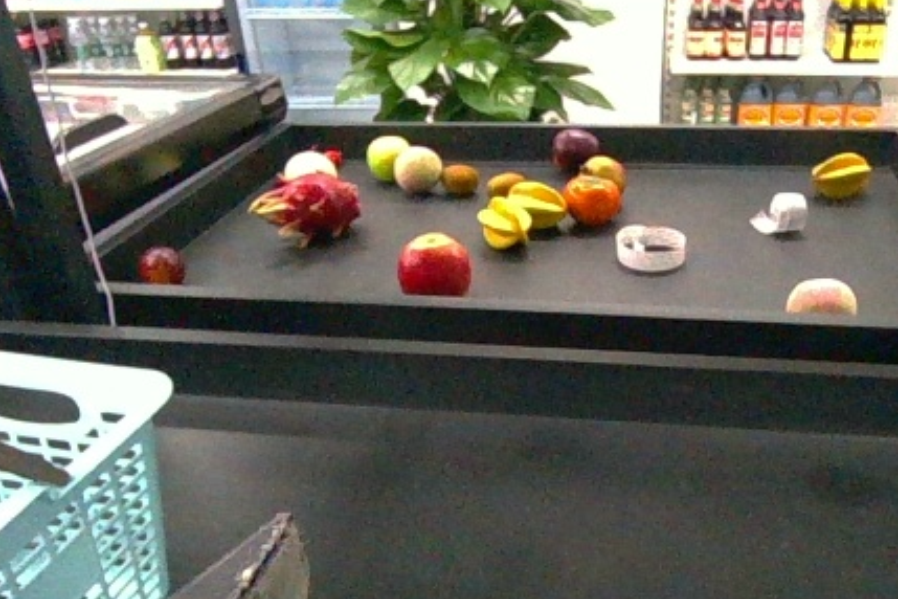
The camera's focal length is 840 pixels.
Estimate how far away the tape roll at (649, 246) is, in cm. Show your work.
True size: about 9.5 cm
Edges: (616, 249), (685, 249)
Apparent size = 685 - 616 = 69 px
Depth = focal length * true size / apparent size = 840 * 9.5 / 69 = 115.7 cm
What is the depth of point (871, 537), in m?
0.694
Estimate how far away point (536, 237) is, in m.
1.238
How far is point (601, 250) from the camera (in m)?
1.197
